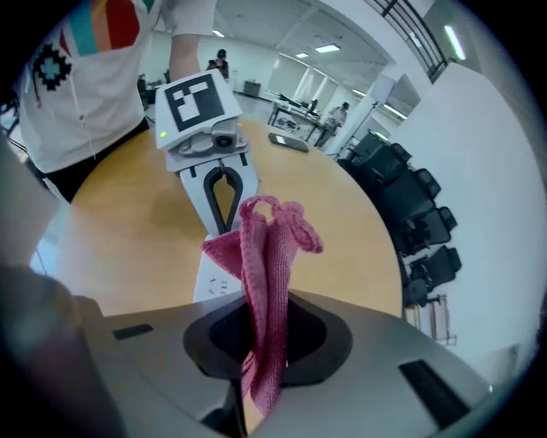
Determine the additional camera distance of the spot at pixel column 263, row 180 over the power strip at column 212, row 281. Report lengths in mm. Answer: 139
Which is farther from the spot the photo was taken from, the spot at pixel column 300, row 256 or the spot at pixel column 358, row 239? Answer: spot at pixel column 358, row 239
is the spot at pixel column 180, row 294 more distant from the lens than the spot at pixel column 199, row 250 Answer: Nope
How far does the spot at pixel column 238, row 182 lie from the point of view of this shot? Report lengths in mm. Answer: 150
Range to the spot at pixel column 320, row 212? Report lengths in mm. Answer: 322
